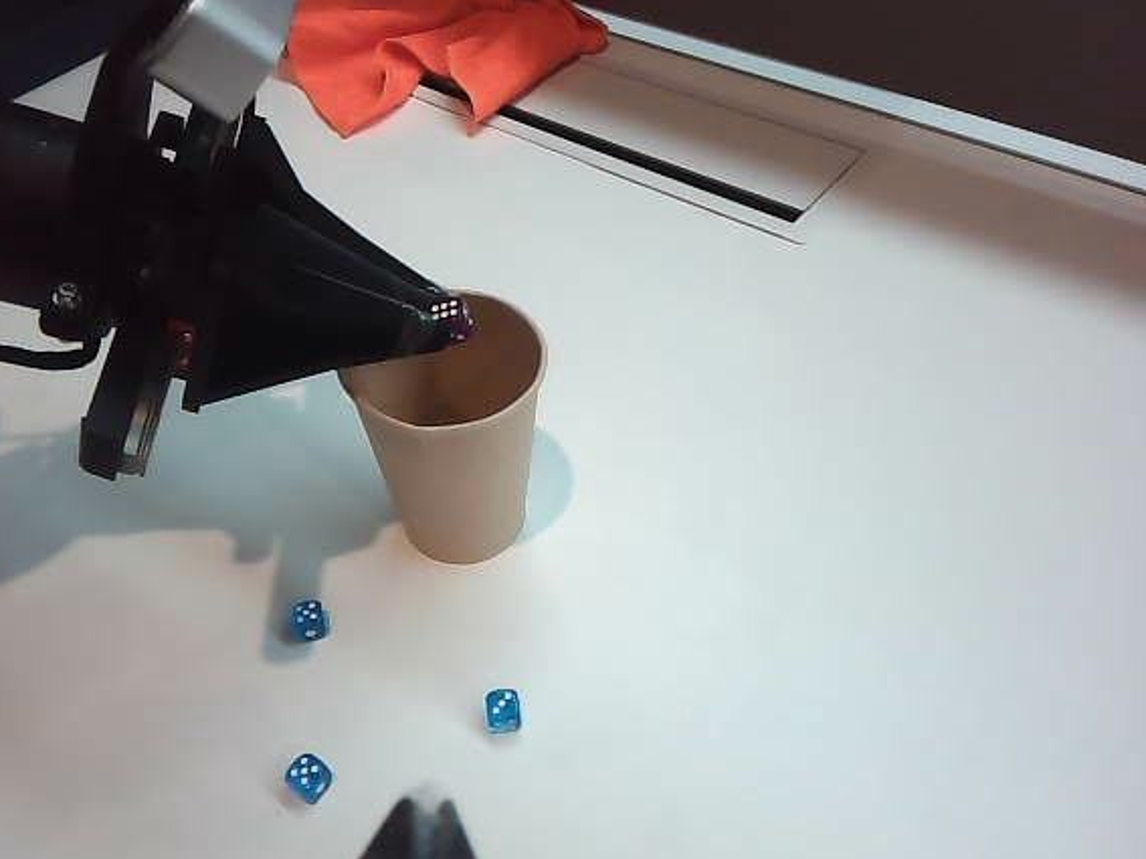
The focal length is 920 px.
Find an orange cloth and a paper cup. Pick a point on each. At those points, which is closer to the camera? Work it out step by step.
Orange cloth: at (362, 43), depth ≈ 66.6 cm
Paper cup: at (433, 471), depth ≈ 32.7 cm
Depths: 32.7 < 66.6
Closer to the camera: paper cup
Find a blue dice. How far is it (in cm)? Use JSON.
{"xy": [502, 700], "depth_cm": 32.5}
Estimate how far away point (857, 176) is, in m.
0.551
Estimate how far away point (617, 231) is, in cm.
52.8
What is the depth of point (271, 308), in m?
0.279
